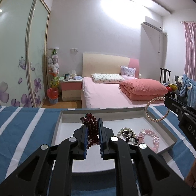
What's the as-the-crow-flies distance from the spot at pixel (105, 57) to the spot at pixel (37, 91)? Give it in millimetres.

Straight line: 1664mm.

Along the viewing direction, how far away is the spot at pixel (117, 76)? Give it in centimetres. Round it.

198cm from the camera.

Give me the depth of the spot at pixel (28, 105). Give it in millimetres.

The spot at pixel (28, 105) sits about 1173mm away.

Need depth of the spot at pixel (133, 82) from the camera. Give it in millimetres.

1276mm or so.

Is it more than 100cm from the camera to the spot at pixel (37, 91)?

yes

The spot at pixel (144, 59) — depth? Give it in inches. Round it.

Looks like 90in.

